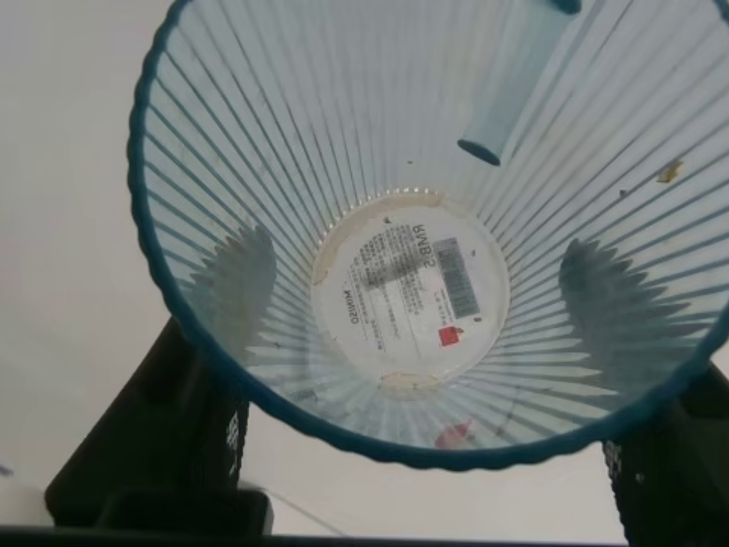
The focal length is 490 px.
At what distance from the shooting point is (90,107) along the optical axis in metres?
0.452

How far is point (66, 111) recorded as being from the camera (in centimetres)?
46.4

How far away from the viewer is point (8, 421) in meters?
1.081

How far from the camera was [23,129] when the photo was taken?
1.631ft

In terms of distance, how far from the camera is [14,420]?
3.555ft

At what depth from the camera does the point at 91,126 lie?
1.545 ft

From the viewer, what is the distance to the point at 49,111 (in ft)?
1.540

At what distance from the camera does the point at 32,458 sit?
1081mm

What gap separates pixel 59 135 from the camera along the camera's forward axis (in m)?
0.492
